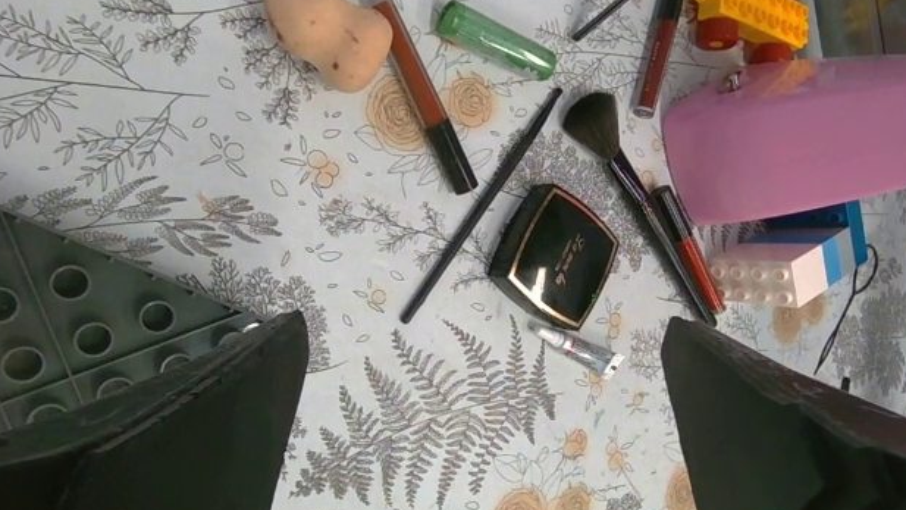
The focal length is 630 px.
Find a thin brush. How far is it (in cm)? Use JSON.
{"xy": [589, 122], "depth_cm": 36.9}
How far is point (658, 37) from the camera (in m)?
0.409
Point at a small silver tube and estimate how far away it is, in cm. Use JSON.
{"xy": [602, 359], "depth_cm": 38.4}
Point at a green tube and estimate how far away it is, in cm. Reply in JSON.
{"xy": [467, 28], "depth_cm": 31.7}
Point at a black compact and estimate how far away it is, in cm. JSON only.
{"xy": [549, 266], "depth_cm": 34.7}
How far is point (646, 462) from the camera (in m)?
0.423
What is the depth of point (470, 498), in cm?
34.5
